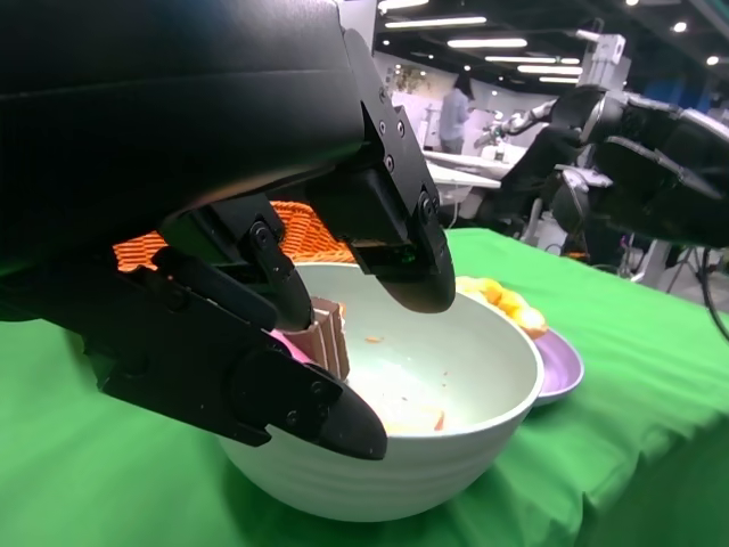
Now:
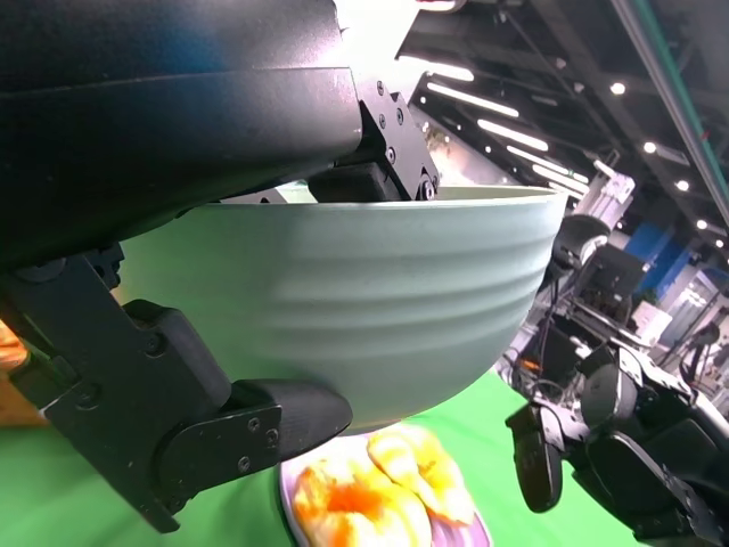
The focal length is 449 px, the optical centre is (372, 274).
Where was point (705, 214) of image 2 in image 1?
[713, 48]
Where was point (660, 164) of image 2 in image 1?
[648, 13]
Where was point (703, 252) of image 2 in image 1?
[723, 90]
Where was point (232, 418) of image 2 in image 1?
on the gripper
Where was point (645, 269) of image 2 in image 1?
hidden
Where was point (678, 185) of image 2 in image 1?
[674, 28]
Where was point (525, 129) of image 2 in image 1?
[498, 32]
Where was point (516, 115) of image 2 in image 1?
[484, 21]
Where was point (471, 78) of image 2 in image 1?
[426, 1]
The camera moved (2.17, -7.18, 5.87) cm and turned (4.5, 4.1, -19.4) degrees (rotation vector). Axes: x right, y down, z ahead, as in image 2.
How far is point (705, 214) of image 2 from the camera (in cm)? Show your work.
Match in image 1: (713, 48)
Lens distortion: small
With the camera's turn undone = (713, 48) rotated by (-4.5, -4.1, 19.4) degrees = (702, 210)
Shift in y = 210 - 214 = -4 px, too small to triangulate
Estimated depth ≈ 555.4 cm
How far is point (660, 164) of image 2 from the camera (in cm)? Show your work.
Match in image 1: (648, 13)
Lens distortion: small
With the camera's turn undone = (648, 13) rotated by (-4.5, -4.1, 19.4) degrees = (657, 159)
Shift in y = 159 - 164 = -5 px, too small to triangulate
Estimated depth ≈ 553.8 cm
